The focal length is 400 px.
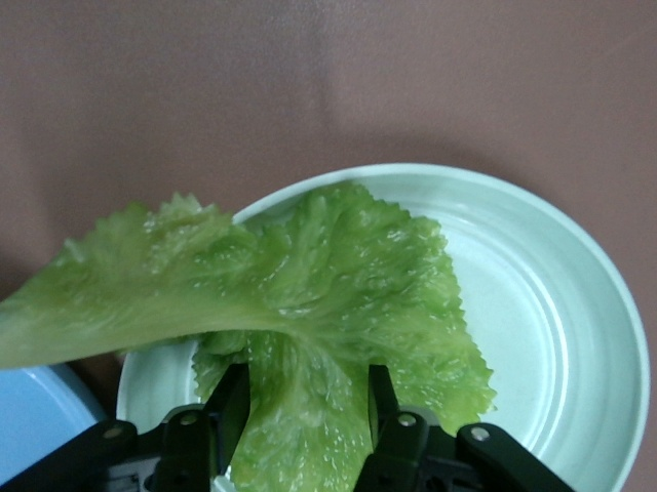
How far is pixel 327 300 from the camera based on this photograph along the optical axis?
12.7 centimetres

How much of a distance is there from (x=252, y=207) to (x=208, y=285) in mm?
26

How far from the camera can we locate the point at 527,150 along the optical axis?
154mm

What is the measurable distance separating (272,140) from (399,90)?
0.05 m

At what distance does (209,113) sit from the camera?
0.14 metres

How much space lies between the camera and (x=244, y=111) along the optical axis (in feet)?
0.47

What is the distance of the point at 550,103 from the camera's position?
15.0cm

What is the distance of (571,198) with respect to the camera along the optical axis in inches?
6.28

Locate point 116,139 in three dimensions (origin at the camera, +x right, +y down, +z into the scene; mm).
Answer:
(-77, -40, 142)

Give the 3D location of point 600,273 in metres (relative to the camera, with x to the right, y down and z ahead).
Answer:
(0.095, 0.008, 0.139)

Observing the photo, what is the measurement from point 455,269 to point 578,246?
0.04 metres

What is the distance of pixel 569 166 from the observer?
15.7 cm

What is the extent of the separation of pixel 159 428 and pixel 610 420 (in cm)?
17.0

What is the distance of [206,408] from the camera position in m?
0.12

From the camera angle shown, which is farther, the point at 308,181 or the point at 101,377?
the point at 101,377

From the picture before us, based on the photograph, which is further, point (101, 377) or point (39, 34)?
point (101, 377)

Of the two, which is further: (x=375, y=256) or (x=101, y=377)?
(x=101, y=377)

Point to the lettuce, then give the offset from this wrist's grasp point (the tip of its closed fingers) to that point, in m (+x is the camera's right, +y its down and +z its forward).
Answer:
[308,297], offset (0.003, -0.047, -0.040)
